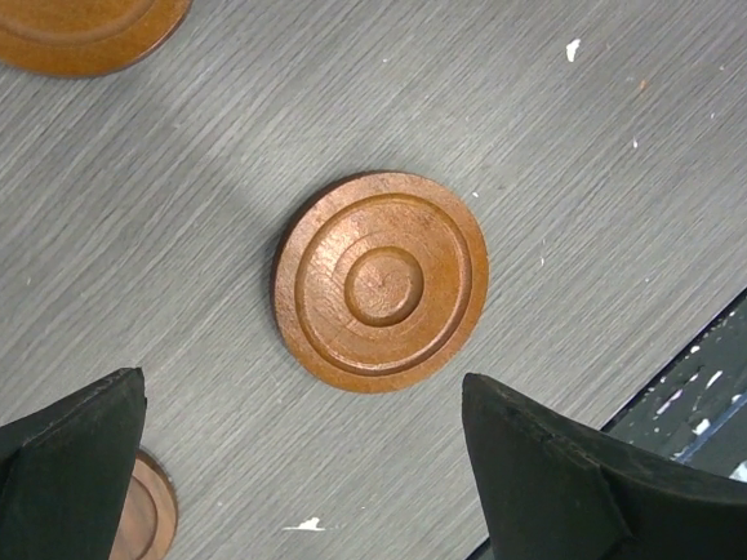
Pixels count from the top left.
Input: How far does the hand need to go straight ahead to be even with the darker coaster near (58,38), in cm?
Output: 13.1
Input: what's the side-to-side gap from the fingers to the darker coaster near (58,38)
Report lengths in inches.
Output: 3.6 left
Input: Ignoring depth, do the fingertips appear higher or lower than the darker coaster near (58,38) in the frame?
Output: lower
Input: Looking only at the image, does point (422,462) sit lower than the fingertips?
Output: yes
